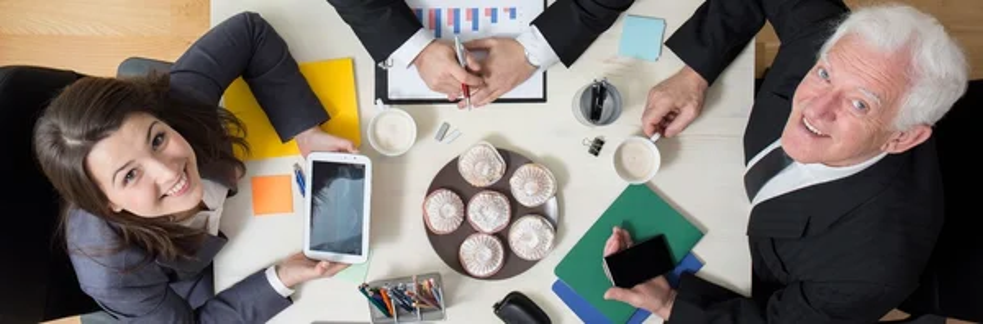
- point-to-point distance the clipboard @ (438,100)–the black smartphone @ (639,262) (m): 0.47
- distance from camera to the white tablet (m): 1.51
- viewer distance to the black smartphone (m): 1.52
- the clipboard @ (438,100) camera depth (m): 1.56
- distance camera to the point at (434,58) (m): 1.53
